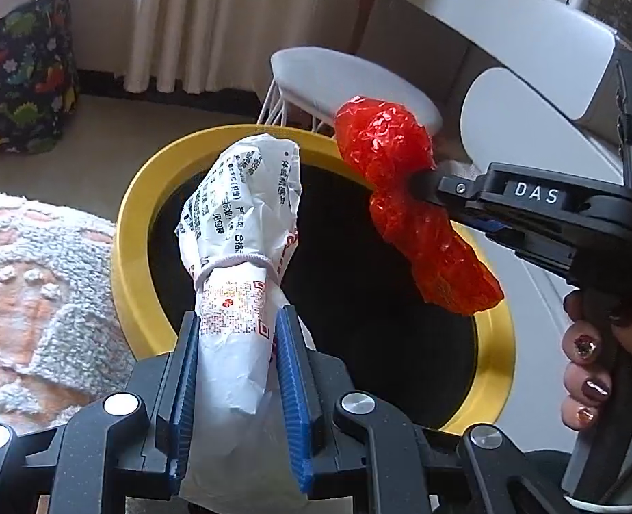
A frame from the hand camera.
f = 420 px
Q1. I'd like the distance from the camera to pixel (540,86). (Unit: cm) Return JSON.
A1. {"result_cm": 51.6}

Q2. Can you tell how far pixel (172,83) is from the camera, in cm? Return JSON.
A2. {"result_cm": 111.0}

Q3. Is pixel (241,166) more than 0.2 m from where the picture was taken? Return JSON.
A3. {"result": false}

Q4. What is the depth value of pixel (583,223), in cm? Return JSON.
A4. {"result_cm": 13.6}

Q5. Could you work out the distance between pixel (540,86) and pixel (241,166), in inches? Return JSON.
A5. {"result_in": 21.7}

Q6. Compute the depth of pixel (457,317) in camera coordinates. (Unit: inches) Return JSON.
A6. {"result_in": 12.3}

